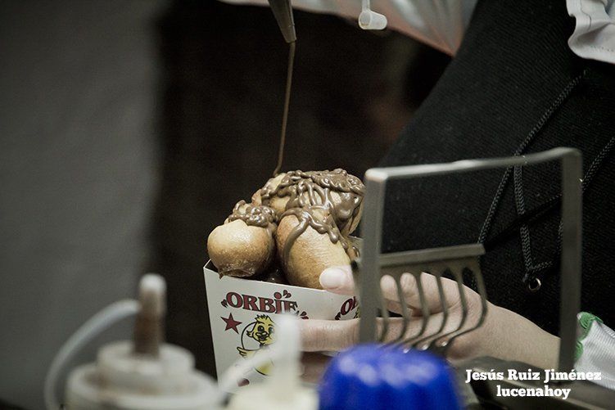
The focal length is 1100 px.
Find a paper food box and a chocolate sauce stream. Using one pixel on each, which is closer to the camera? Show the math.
Paper food box: at (260, 313), depth ≈ 75.4 cm
Chocolate sauce stream: at (285, 108), depth ≈ 86.5 cm
Comparison: 75.4 < 86.5
Closer to the camera: paper food box
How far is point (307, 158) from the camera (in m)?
0.848
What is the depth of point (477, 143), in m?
1.040
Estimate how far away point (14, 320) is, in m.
0.904
